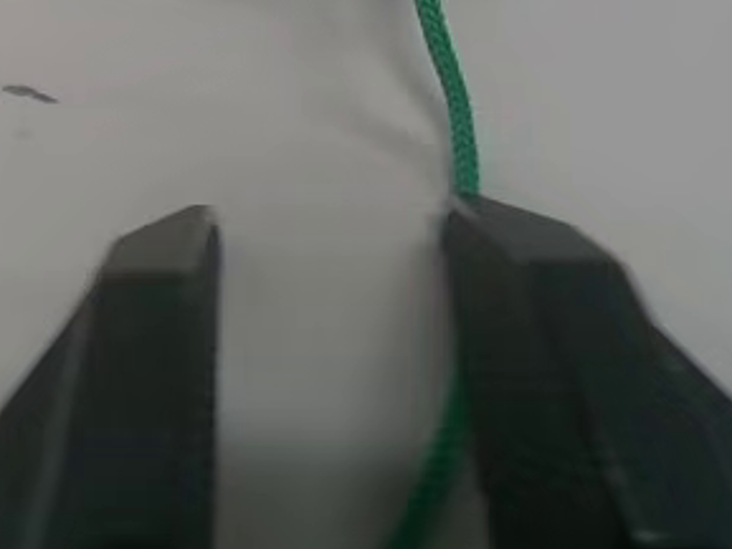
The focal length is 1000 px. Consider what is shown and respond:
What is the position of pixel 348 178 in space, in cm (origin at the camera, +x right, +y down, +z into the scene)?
(-0.2, -1.1, 11.0)

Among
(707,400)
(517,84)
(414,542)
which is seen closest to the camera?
(707,400)

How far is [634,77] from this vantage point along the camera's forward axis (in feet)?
0.39

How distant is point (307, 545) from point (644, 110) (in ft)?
0.20

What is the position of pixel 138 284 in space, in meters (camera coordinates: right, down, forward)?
(-0.018, 0.001, 0.078)

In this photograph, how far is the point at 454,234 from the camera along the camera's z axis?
10.3cm

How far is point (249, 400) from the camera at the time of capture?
0.325 feet

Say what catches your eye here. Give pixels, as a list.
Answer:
- lace (447, 59)

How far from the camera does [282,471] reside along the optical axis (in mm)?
97

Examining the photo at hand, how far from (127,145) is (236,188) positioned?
0.01 m

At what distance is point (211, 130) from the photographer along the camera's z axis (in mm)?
110

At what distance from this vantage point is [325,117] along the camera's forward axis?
0.367 ft

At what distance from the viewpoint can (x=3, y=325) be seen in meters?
0.10

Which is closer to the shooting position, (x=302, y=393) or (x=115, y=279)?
(x=115, y=279)

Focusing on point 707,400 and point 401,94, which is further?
point 401,94

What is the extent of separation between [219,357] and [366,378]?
0.048 feet

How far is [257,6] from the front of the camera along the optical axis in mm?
116
